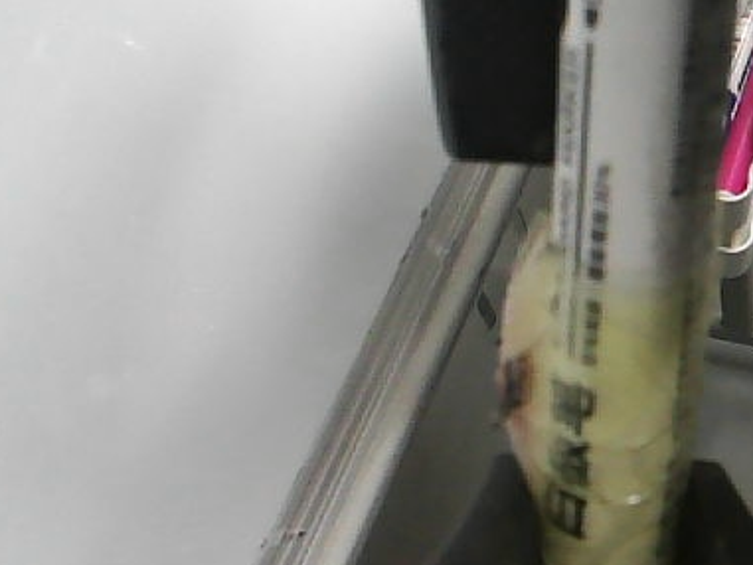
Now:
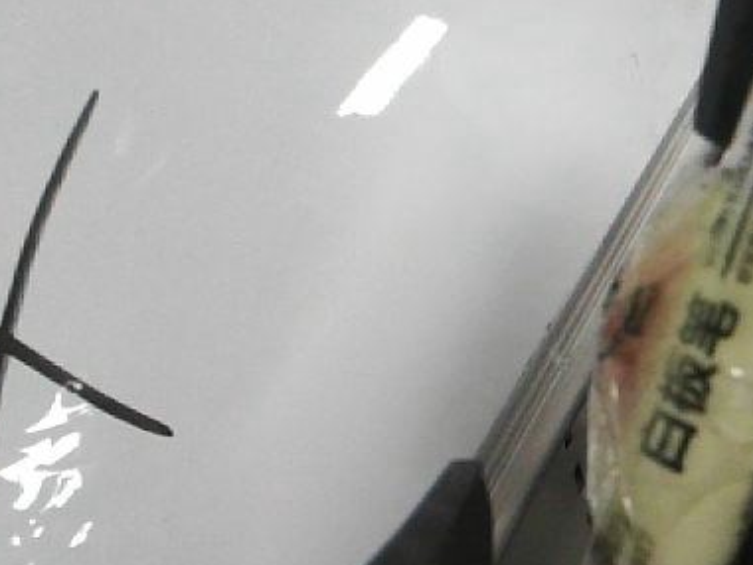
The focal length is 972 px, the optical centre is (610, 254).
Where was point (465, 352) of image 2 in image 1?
[320, 258]
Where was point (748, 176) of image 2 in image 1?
moved
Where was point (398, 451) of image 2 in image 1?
[246, 385]
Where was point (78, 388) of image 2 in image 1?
out of view
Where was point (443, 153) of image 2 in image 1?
[259, 15]
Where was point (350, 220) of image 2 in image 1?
[144, 113]
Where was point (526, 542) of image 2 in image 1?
[418, 467]
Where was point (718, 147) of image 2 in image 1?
moved
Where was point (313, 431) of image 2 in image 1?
[130, 378]
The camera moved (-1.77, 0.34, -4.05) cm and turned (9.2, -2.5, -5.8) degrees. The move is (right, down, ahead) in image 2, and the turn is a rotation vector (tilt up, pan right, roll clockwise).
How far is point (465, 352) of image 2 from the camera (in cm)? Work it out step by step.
Same point in image 1: (320, 258)
Lens distortion: small
Without the rotation = (320, 258) rotated by (-9.2, 2.5, 5.8) degrees = (356, 387)
Parallax in x = 356 - 465 = -109 px
Pixels from centre = 356 - 610 = -254 px
Depth = (focal length * move right - pixels from centre * move ahead) / parallax = (972 * (-1.77) - (-254) * (-4.05)) / (-109) = (-1720.44 - 1028.7) / (-109) = -2749.14 / (-109) = 25.2 cm
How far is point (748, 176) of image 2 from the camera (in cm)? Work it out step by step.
Same point in image 1: it moved, so can't triangulate
Depth by eye ≈ 9.9 cm
